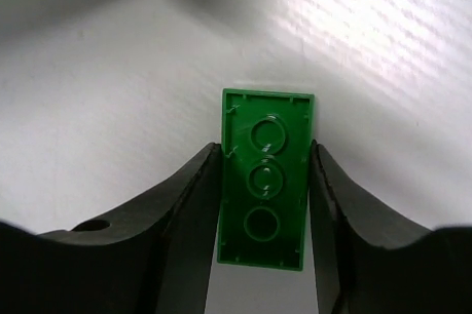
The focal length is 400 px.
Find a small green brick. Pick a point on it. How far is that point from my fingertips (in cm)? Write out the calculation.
Where the fingertips would meet: pixel (265, 154), depth: about 14.9 cm
Small green brick: pixel (267, 124), depth: about 13.6 cm
Ahead = object depth - fingertip depth = 13.6 - 14.9 = -1.3 cm
Right of the fingertips: about 0.1 cm
Down from the fingertips: about -1.2 cm
Straight-line distance = sqrt(ahead^2 + right^2 + down^2) = sqrt((-1.3)^2 + 0.1^2 + (-1.2)^2) = 1.8 cm
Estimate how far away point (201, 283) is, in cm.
10.7
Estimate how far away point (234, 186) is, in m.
0.138
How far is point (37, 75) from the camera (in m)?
0.156
